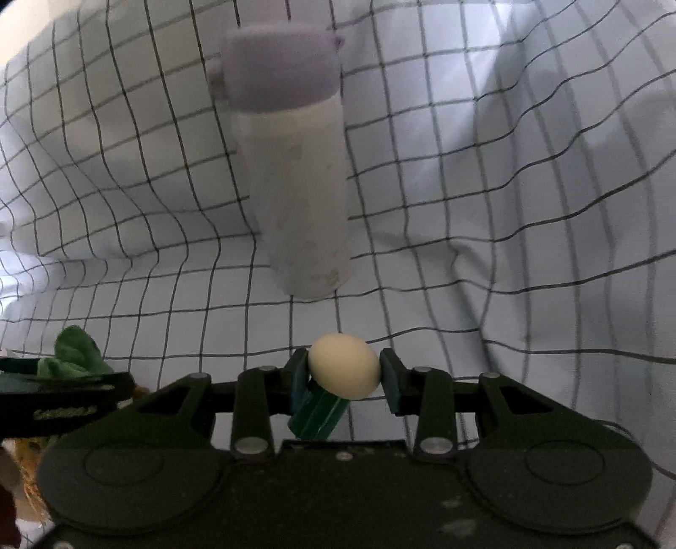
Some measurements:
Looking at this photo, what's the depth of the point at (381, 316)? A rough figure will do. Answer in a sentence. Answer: The point at (381, 316) is at a depth of 220 mm.
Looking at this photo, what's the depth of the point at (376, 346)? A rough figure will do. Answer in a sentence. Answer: The point at (376, 346) is at a depth of 208 mm.
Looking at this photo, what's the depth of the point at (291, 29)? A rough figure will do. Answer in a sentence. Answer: The point at (291, 29) is at a depth of 106 mm.
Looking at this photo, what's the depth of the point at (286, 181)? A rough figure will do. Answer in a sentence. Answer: The point at (286, 181) is at a depth of 162 mm.
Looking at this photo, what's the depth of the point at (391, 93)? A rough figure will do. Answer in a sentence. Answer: The point at (391, 93) is at a depth of 187 mm.
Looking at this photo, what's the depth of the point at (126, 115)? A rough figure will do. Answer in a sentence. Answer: The point at (126, 115) is at a depth of 174 mm.
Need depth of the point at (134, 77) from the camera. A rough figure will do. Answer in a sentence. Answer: The depth at the point at (134, 77) is 157 mm.
